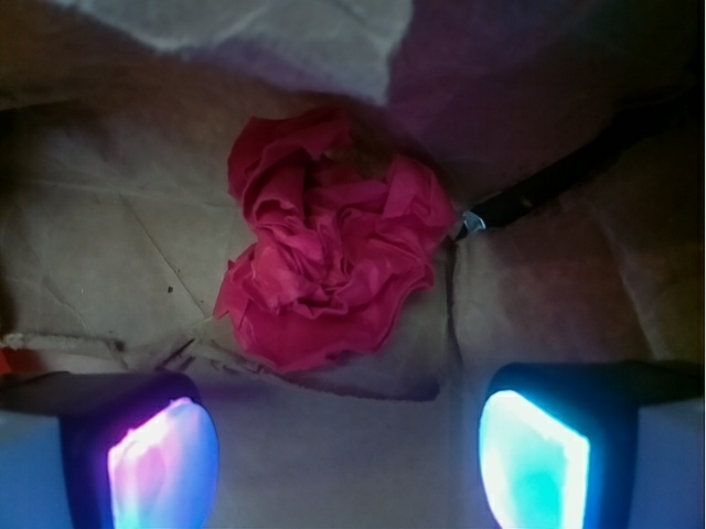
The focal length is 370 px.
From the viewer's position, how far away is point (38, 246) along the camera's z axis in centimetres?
9.8

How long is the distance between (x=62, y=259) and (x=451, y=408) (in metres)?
0.122

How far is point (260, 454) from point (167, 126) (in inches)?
4.00

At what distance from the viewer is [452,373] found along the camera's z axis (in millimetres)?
112

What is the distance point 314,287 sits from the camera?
0.079m

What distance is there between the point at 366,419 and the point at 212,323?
52 millimetres

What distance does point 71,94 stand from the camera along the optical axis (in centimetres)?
9.1

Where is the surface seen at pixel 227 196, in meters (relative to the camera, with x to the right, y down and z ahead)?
(-0.035, -0.024, 0.118)

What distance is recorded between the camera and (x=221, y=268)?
11.1 cm

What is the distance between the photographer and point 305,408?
0.102 metres

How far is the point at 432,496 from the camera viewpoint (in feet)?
0.332

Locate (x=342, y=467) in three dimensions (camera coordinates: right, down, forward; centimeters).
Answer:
(0.2, 5.5, 10.0)

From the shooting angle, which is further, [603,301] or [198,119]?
[198,119]

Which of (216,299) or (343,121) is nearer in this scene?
(343,121)

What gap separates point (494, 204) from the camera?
91 mm

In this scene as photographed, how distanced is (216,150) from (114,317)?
5.9cm

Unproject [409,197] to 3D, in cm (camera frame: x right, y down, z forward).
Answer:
(1.7, -1.7, 8.5)

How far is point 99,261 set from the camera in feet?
0.337

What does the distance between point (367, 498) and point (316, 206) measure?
8.1 centimetres

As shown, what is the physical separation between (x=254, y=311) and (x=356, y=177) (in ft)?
0.133

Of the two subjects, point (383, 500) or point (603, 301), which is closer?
point (603, 301)
